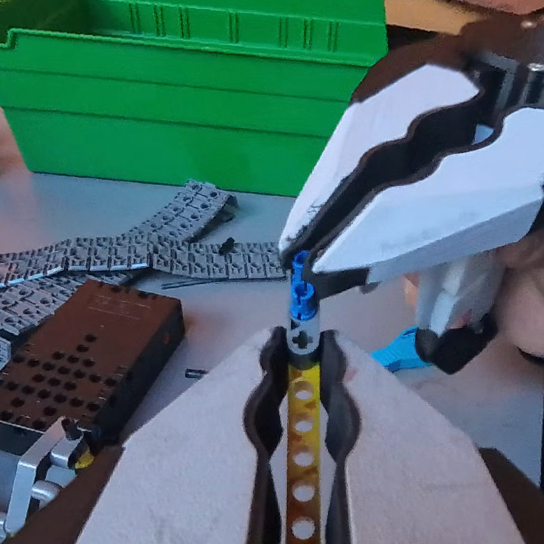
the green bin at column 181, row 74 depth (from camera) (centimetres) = 42
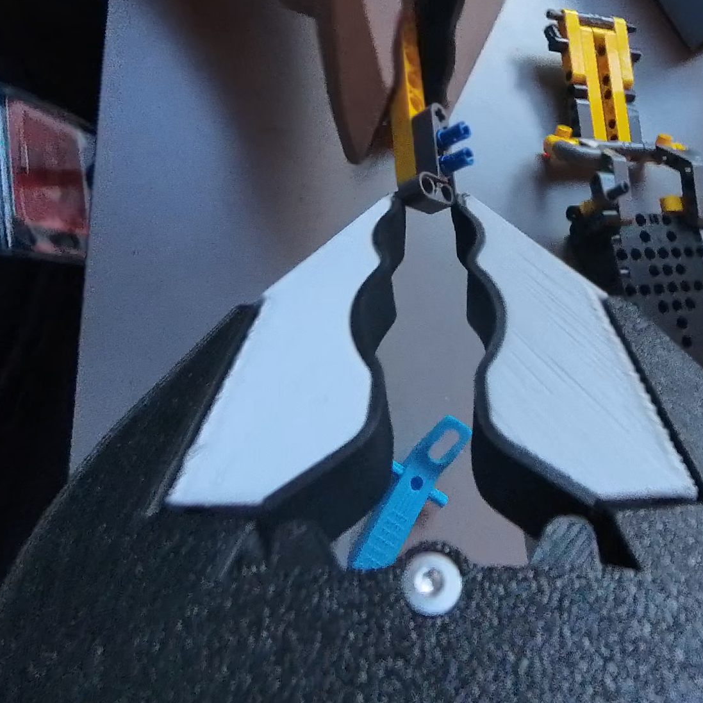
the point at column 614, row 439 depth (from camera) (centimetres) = 7
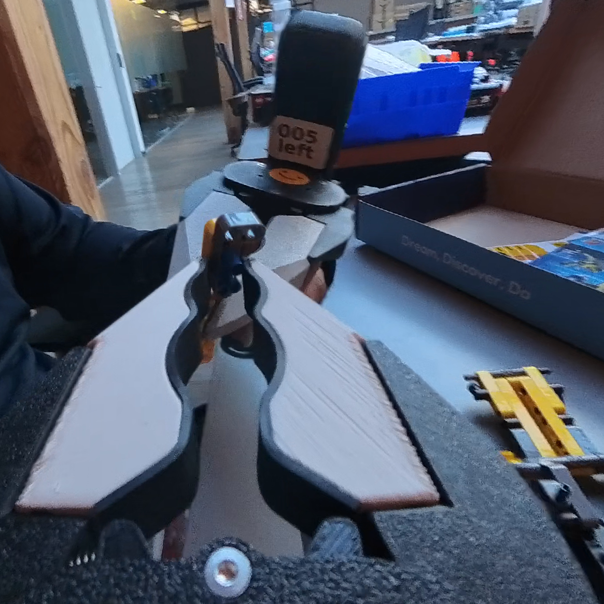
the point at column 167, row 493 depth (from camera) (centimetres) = 7
